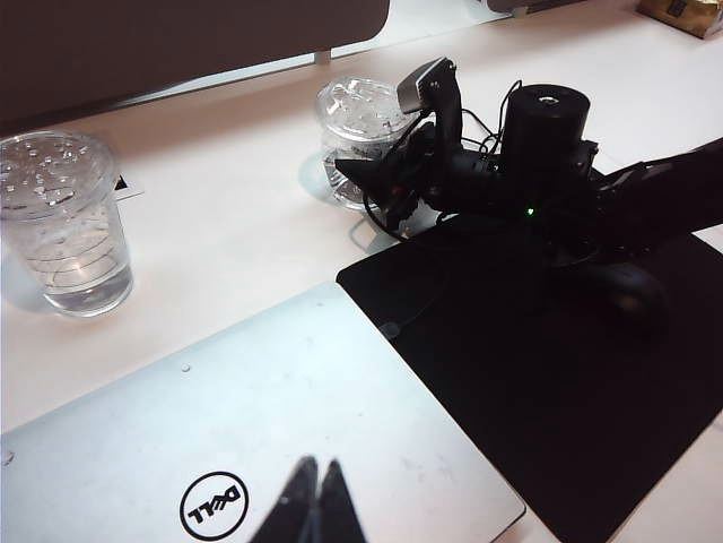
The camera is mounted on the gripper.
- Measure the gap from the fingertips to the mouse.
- Distance is 16.8 inches.
